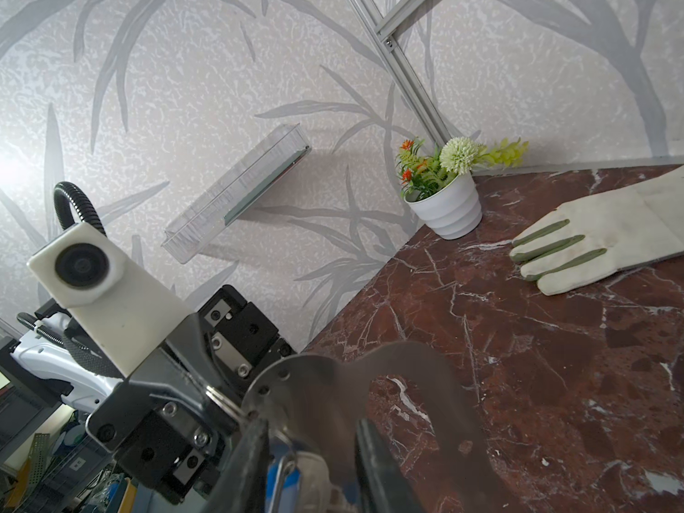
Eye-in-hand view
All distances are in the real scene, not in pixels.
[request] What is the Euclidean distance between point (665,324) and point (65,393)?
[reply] 687 millimeters
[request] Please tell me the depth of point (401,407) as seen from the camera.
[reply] 463 millimeters
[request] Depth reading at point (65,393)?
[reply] 358 millimeters
